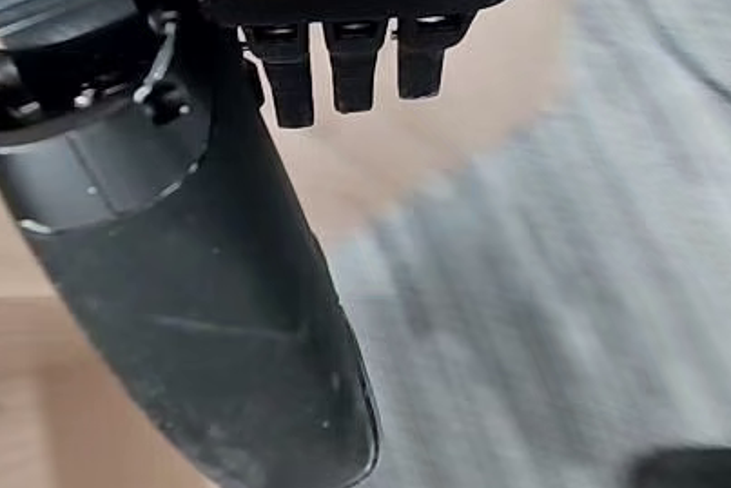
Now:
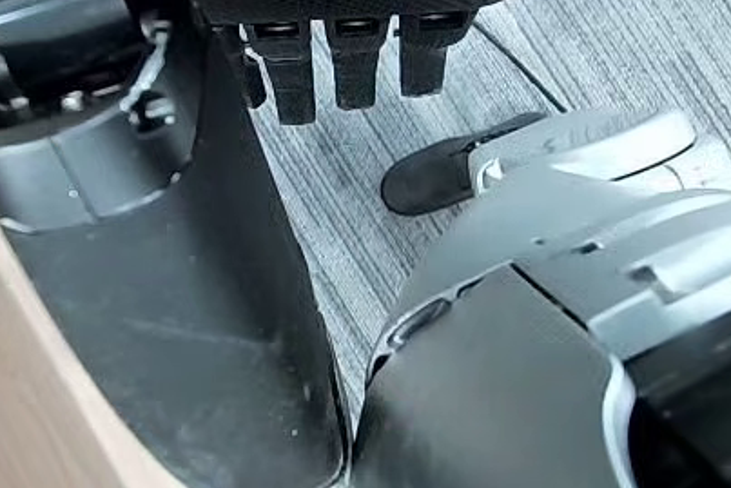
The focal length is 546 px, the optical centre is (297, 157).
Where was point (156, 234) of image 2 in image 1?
moved
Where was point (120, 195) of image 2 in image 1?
moved
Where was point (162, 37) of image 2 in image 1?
moved
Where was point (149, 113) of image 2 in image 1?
moved
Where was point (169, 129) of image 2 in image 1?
moved
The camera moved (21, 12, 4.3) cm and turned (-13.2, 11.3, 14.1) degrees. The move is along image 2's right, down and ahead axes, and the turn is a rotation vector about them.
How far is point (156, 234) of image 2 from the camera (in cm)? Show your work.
In image 1: it moved, so can't triangulate
Depth by eye ≈ 6.6 cm
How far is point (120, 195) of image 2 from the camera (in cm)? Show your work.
In image 1: it moved, so can't triangulate
Depth by eye ≈ 6.2 cm
